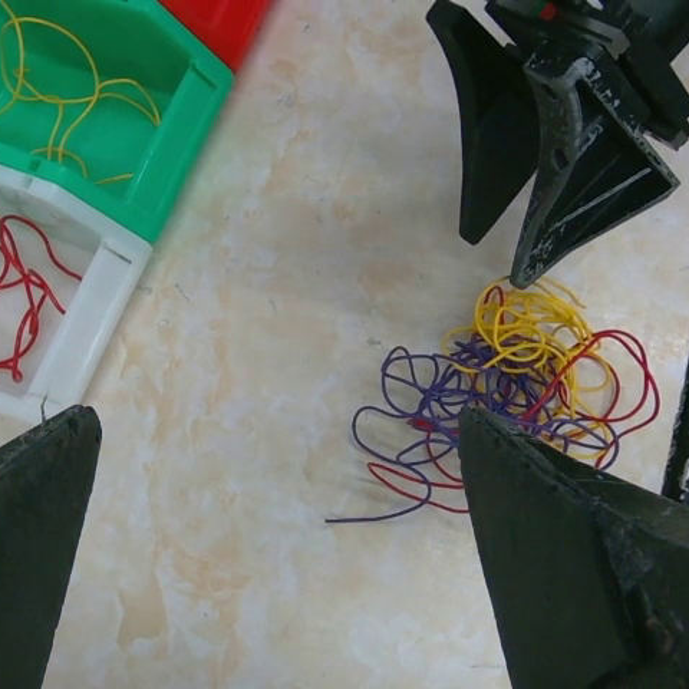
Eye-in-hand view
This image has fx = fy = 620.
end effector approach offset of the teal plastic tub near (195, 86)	0.28 metres
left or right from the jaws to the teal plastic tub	left
